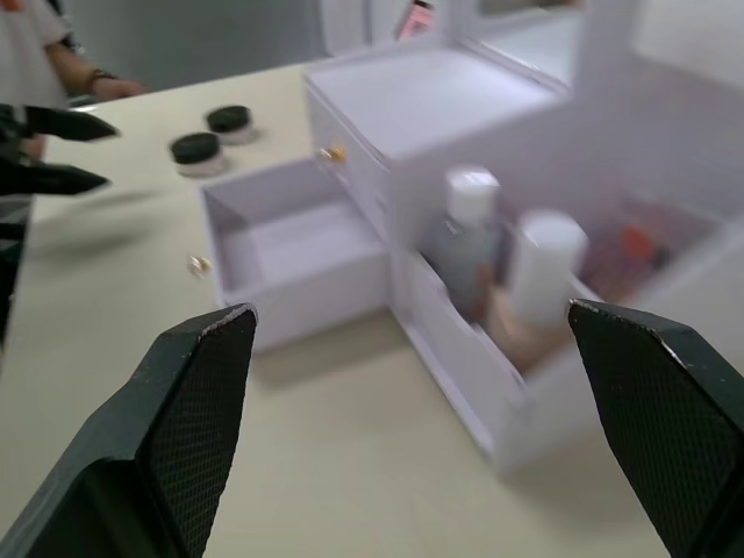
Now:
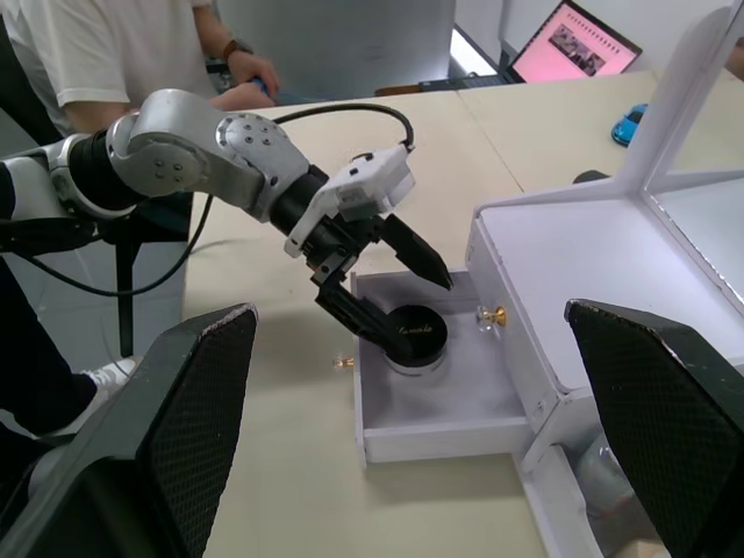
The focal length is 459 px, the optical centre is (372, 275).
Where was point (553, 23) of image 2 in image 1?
[410, 22]
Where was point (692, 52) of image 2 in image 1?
out of view
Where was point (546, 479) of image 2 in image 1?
[414, 294]
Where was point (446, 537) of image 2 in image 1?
[333, 401]
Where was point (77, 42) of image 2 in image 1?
out of view
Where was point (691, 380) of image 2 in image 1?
on the gripper
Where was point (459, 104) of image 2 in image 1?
hidden
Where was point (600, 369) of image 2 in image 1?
on the gripper
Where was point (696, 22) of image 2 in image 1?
out of view
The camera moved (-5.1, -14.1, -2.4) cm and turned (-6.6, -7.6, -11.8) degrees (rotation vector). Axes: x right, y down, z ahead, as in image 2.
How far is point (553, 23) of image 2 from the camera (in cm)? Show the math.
In image 1: (410, 22)
Lens distortion: small
With the camera's turn undone = (410, 22) rotated by (6.6, 7.6, 11.8) degrees = (540, -39)
Disparity in y = -39 - 23 = -62 px
Pixels from centre = -39 - 275 = -314 px
Depth = (focal length * move down - pixels from centre * move ahead) / disparity = (459 * (-14.1) - (-314) * (-2.4)) / (-62) = (-6471.9 - 753.6) / (-62) = -7225.5 / (-62) = 116.5 cm
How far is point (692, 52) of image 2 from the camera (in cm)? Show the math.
In image 1: out of view, so can't triangulate
Depth by eye ≈ 26.9 cm
